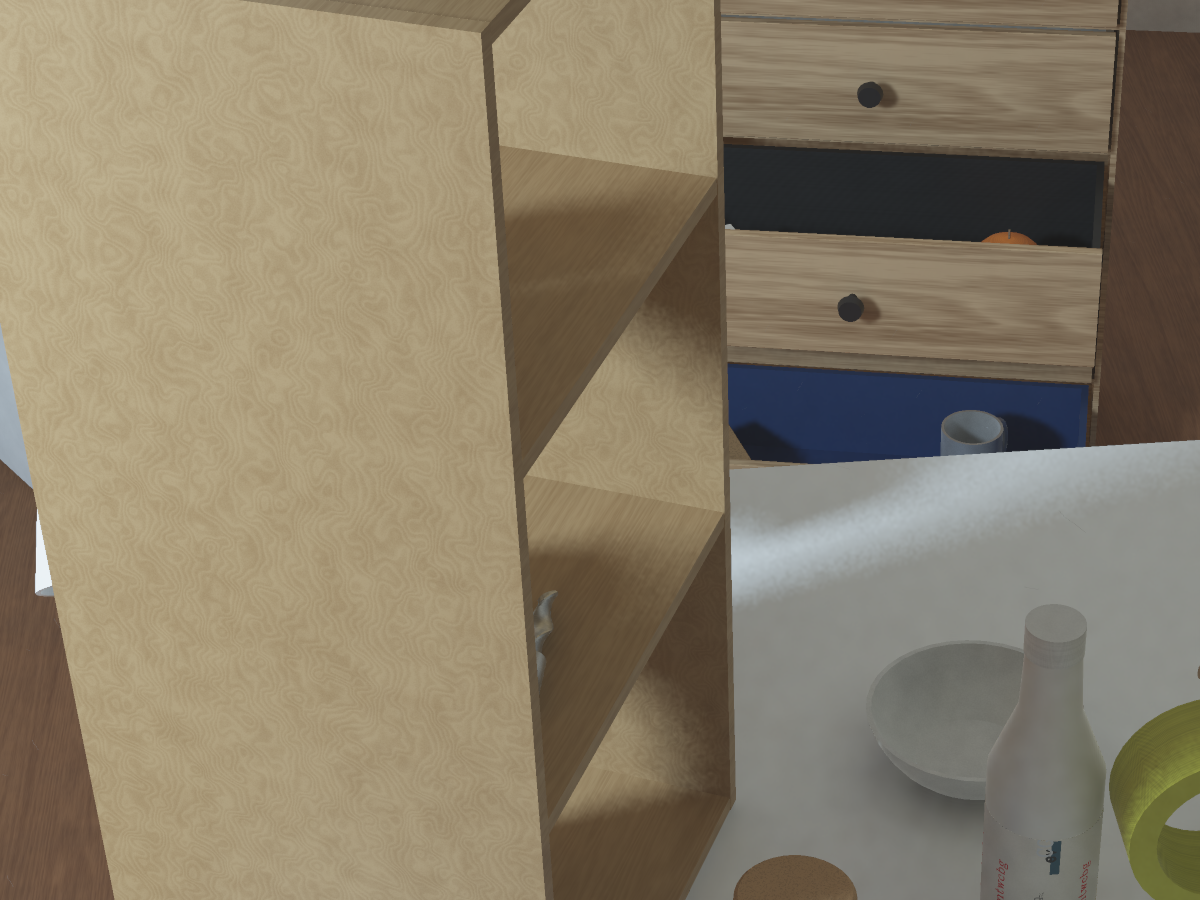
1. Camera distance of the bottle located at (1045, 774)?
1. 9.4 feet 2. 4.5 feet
2.
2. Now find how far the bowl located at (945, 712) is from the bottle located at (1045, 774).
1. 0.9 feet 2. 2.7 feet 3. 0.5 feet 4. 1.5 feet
1.
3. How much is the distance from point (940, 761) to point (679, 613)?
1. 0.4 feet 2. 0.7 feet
2.
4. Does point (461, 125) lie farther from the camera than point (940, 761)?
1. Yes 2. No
2.
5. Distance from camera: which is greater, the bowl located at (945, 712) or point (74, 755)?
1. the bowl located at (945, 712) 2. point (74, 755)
2.
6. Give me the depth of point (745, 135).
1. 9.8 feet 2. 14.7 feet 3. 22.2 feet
1.
